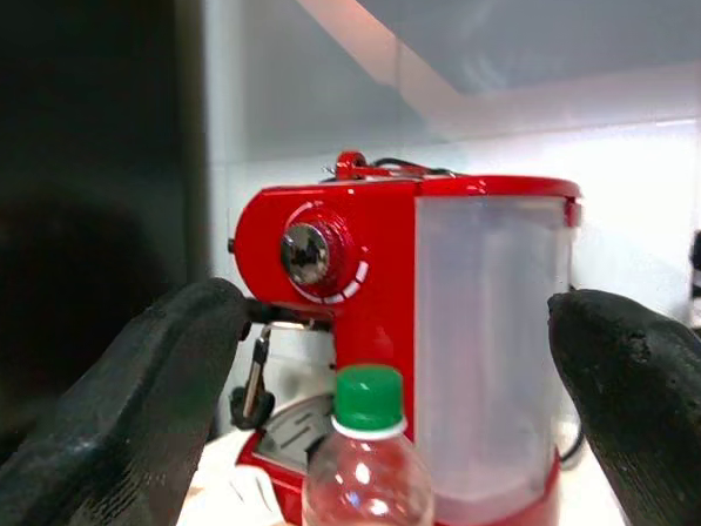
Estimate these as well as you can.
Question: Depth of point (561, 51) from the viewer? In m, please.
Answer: Approximately 0.430 m.

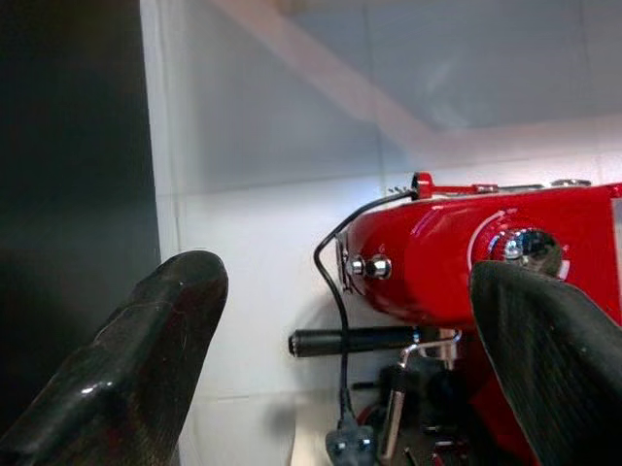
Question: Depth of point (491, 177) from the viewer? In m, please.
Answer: Approximately 0.557 m.

